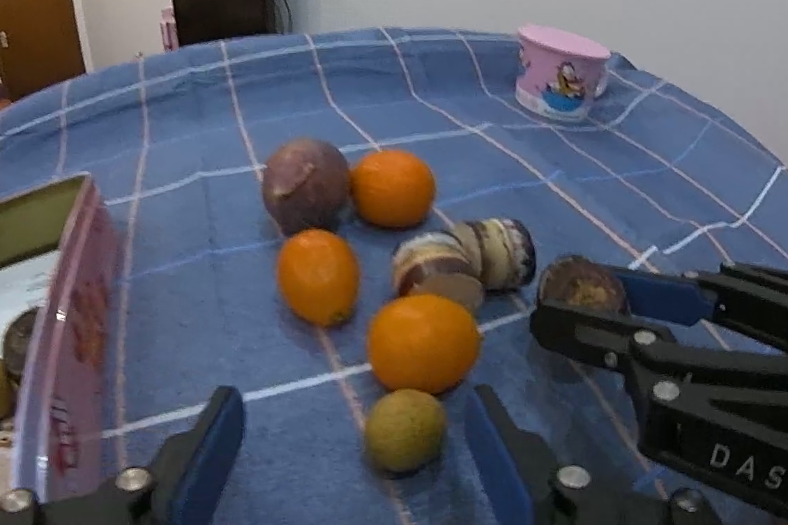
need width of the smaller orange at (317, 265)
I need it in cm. Around 3.3 centimetres across.
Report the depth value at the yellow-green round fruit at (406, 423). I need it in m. It's about 0.122 metres away.
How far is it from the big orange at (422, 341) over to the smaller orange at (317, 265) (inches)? Close to 2.1 inches.
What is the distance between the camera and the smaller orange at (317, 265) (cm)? That's 16.5 centimetres.
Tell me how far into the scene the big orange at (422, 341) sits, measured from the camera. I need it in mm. Estimated at 136 millimetres.
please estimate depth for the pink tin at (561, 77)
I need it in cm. That's 34.6 centimetres.
